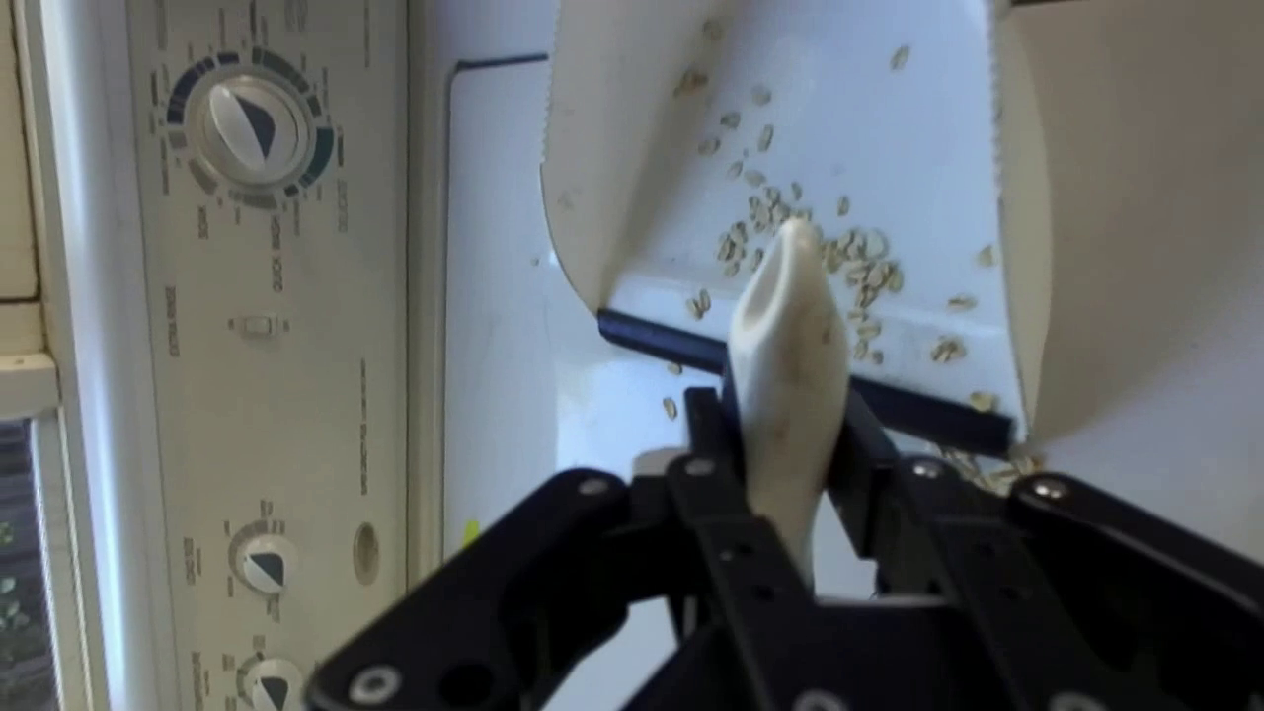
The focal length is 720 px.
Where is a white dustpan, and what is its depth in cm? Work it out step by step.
Pixel: (880, 80)
Endpoints: (549, 220), (1048, 220)
Size in pixels = 1048 - 549 = 499 px
Physical size ≈ 19.8 cm
Distance from the camera = focal length · physical size / size in pixels = 720 · 19.8 / 499 = 28.6 cm
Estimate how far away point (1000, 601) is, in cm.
8.7
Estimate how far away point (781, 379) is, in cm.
14.6
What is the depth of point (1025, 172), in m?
0.230
